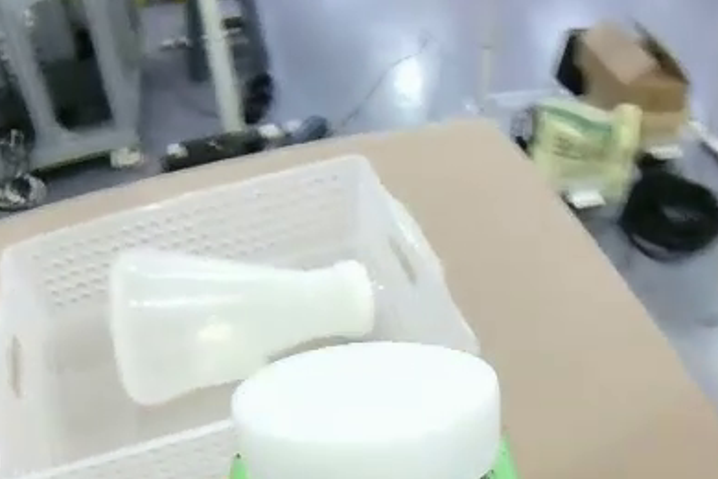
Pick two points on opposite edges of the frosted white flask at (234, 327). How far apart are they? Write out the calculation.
Actual size ≈ 16.9 cm
Endpoints: (111, 327), (372, 327)
Apparent size = 372 - 111 = 261 px
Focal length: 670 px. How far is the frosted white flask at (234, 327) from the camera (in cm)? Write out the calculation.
Distance = focal length * actual size / apparent size = 670 * 16.9 / 261 = 43.4 cm
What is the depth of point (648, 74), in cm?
175.7
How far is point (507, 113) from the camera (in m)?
2.04
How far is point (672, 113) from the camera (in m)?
1.80
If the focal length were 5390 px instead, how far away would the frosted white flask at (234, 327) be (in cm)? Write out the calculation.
Distance = focal length * actual size / apparent size = 5390 * 16.9 / 261 = 349.0 cm
